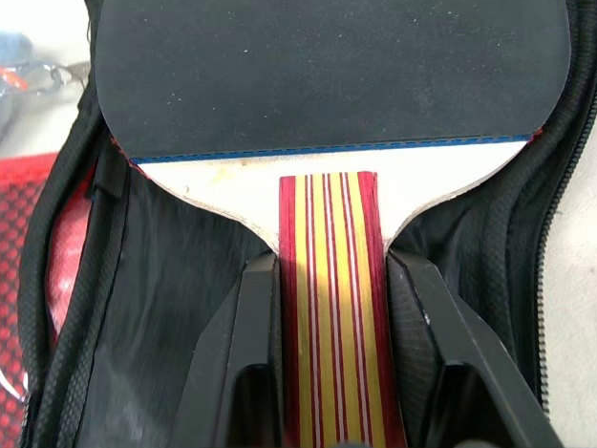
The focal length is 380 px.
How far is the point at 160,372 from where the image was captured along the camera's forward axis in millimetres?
104

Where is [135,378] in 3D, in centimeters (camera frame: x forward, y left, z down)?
(10.4, 4.6, 4.3)

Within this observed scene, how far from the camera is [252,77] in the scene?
4.48 inches

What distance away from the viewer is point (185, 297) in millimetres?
113

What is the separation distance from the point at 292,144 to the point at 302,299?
0.146 ft

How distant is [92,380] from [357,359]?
0.257 ft

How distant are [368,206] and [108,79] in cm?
8.9

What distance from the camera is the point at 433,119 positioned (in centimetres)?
10.5

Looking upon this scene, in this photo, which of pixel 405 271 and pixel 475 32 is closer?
pixel 405 271

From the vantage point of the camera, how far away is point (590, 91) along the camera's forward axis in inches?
4.95

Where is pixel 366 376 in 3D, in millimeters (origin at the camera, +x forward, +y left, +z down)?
(76, -14, 31)

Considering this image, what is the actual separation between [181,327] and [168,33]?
0.301ft

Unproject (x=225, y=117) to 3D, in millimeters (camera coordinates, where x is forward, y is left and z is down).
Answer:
(110, 21, -31)

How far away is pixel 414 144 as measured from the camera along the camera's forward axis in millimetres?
103

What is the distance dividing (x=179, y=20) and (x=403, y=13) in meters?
0.070

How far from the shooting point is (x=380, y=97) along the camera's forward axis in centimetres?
10.7

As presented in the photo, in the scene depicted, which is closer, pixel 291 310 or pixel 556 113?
pixel 291 310

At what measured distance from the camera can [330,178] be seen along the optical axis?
99mm

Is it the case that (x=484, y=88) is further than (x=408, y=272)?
Yes

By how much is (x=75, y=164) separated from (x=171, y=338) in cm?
7.0

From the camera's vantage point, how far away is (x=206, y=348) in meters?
0.063
